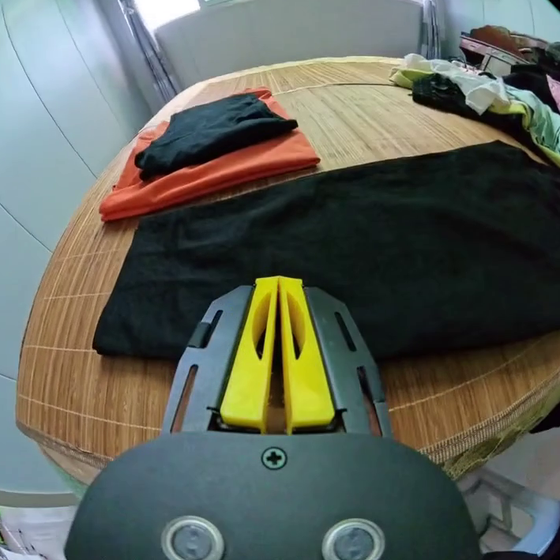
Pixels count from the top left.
Okay, how far behind point <118, 356> does point <425, 197> sit?
(A) 47 millimeters
(B) 16 millimeters
(C) 27 millimeters
C
If you stretched a string from point <118, 356> straight to point <356, 295>, how long would it be?
(A) 208 millimeters
(B) 350 millimeters
A
How far into the scene is point <454, 386>, counting from the camera?
(A) 30 millimeters
(B) 46 millimeters
(C) 72 millimeters
(D) 112 millimeters
D
How far away from the viewer does point <298, 89> sit?
(A) 240 millimeters
(B) 481 millimeters
B
Along the viewing direction, how far away is point <355, 409>?
(A) 34 millimeters
(B) 62 millimeters
B
How far does the camera sit from point <356, 295>?
(A) 152 millimeters
(B) 93 millimeters
(C) 34 millimeters
(D) 56 millimeters
A
Based on this photo, what's the distance between point <298, 89> and point <244, 400>?
(A) 700 millimeters
(B) 1445 millimeters
(C) 2980 millimeters
A
distance point <454, 386> and point <355, 409>
(A) 109 millimeters
(B) 50 millimeters
A
